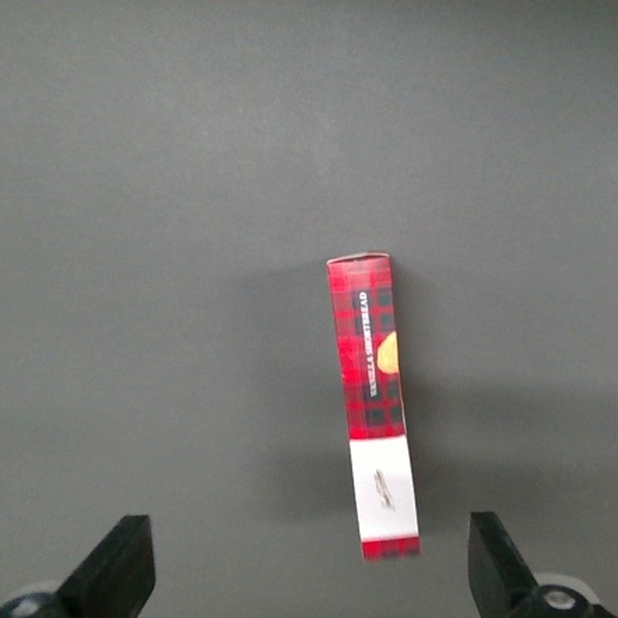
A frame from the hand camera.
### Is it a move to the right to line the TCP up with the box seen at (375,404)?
Yep

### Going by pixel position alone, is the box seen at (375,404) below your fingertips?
Nope.

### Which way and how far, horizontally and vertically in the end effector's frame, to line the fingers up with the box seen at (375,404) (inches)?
Move the gripper 1.3 inches to the right and 0.9 inches down.

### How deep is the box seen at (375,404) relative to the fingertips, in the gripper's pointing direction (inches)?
It's 7.9 inches.

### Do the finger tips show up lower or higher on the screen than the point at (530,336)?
The finger tips are lower in the camera image.

